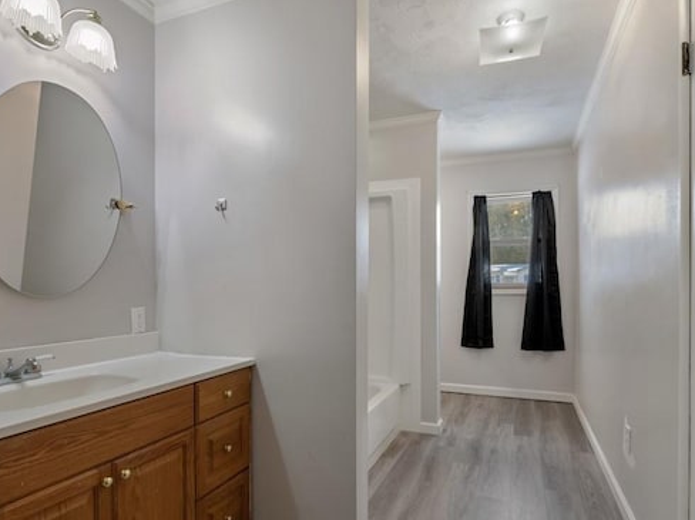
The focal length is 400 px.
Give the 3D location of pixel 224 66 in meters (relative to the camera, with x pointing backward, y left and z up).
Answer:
(-1.92, 0.55, 0.87)

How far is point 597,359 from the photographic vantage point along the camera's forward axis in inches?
100

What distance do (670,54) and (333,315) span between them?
152 cm

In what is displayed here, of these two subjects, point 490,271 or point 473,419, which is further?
point 490,271

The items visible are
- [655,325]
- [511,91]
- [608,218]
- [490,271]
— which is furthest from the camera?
[490,271]

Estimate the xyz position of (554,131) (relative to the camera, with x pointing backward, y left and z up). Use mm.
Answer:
(-3491, -1856, 1126)

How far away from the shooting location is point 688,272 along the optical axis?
1.13 meters

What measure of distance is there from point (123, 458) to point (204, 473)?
0.37m

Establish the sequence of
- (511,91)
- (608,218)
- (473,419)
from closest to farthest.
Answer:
(608,218)
(511,91)
(473,419)

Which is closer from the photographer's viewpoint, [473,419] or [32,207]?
[32,207]

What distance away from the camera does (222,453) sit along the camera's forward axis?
1.54 metres

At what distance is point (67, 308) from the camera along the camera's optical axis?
66.0 inches

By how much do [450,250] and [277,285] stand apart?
3.04 meters

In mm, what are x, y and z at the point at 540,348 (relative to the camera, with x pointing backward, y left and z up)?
(-3809, -1966, -902)

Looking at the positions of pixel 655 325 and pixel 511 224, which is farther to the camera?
pixel 511 224

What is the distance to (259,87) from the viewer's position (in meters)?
1.82

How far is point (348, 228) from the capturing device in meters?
1.60

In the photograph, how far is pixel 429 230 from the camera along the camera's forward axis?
3.12 meters

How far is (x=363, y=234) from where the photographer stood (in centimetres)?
166

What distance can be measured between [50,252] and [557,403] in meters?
4.11

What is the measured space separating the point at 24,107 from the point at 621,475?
10.2 ft

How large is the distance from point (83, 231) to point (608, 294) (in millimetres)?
2714

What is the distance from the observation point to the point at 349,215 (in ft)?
5.25
